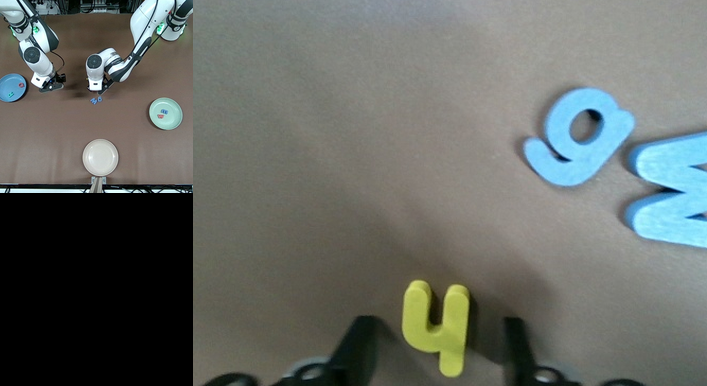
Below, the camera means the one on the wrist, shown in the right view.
I want the one farther from the camera, point (498, 101) or point (266, 296). point (266, 296)
Distance of the g-like letter at (581, 137) from the lens? A rough figure will do. 136 millimetres
Give me the depth of point (622, 106). A rough figure will do. 133 millimetres
Can you estimate how far point (647, 114) is from the g-like letter at (581, 137)? A rough figure will do. 23 millimetres
If I drew a straight line from point (272, 27) to point (266, 296), how long would it be? A rough figure will do. 97 millimetres
i need the depth for point (702, 277)
A rough figure will do. 141 millimetres
Guess how far point (647, 114) is from the lens. A rough figure will do. 132 millimetres
Range to point (451, 133)? A rough figure will do. 139 millimetres
